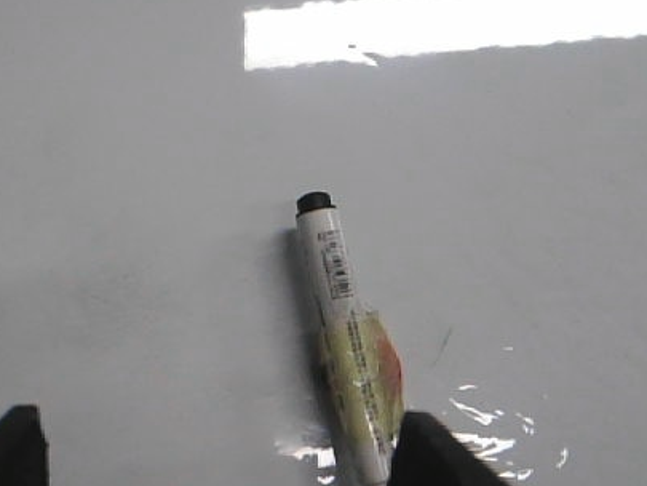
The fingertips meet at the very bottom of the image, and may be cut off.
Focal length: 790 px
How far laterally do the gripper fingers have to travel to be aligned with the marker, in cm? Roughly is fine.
right 5 cm

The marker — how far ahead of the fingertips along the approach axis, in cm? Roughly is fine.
approximately 15 cm

